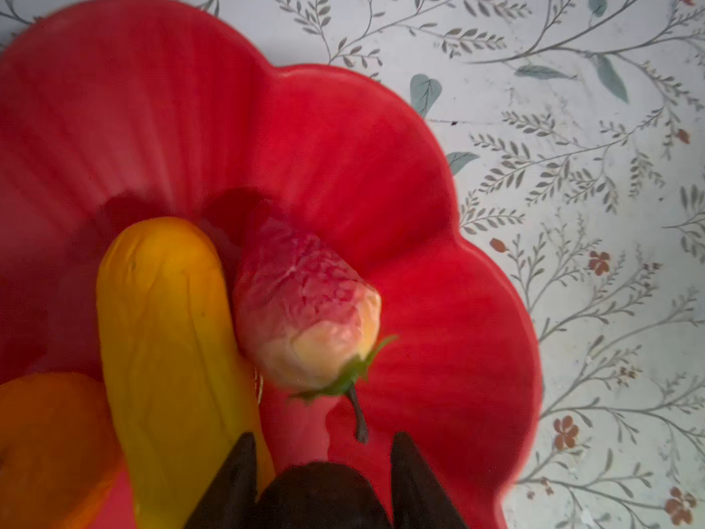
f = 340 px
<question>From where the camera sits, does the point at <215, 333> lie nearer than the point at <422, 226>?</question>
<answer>yes</answer>
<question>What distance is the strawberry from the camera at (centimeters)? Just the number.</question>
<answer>9</answer>
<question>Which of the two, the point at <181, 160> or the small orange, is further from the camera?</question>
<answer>point at <181, 160></answer>
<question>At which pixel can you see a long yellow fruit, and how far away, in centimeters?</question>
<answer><168, 348>, 9 centimeters</answer>
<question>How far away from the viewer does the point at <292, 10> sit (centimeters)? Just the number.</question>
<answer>18</answer>
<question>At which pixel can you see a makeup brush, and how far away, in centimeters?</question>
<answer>no makeup brush in this image</answer>
